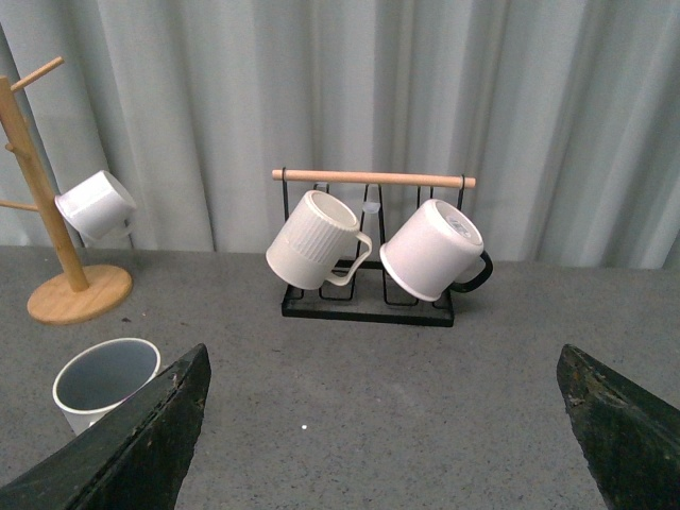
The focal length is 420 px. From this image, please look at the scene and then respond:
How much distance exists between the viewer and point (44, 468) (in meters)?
0.06

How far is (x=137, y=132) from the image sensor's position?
23.20 inches

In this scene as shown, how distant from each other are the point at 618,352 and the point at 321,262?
0.37 metres

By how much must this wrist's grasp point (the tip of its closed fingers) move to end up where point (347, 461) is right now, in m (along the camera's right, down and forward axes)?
(-0.002, 0.160, 0.280)

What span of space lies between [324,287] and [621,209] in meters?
0.47

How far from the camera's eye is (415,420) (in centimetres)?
42.0

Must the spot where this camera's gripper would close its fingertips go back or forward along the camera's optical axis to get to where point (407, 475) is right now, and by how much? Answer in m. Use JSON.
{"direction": "forward", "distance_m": 0.270}

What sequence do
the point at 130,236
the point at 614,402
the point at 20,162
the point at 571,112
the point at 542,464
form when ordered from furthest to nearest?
the point at 130,236, the point at 571,112, the point at 20,162, the point at 542,464, the point at 614,402

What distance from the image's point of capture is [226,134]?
615mm

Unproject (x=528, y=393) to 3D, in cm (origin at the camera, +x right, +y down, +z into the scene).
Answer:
(20.0, 14.3, 44.9)

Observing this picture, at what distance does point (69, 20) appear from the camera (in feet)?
1.79

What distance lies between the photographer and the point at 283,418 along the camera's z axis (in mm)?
421

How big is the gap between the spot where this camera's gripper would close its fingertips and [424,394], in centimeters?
37.7

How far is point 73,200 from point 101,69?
0.649 ft

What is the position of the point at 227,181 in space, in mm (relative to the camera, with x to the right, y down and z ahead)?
(-175, -123, 655)

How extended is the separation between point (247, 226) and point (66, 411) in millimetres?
417

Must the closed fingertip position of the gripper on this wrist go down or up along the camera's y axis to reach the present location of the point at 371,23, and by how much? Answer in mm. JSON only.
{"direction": "up", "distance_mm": 318}

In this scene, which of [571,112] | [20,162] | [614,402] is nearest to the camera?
[614,402]

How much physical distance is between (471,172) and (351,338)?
32.6cm

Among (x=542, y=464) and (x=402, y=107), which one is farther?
(x=402, y=107)

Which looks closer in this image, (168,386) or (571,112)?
(168,386)

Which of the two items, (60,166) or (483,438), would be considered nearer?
(483,438)

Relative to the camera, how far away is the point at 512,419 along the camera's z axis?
1.381 feet

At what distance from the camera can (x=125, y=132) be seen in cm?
61.9

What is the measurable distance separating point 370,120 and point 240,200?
0.24m

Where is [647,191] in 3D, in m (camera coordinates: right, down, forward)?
(0.469, -0.105, 0.641)

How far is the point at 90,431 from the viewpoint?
69mm
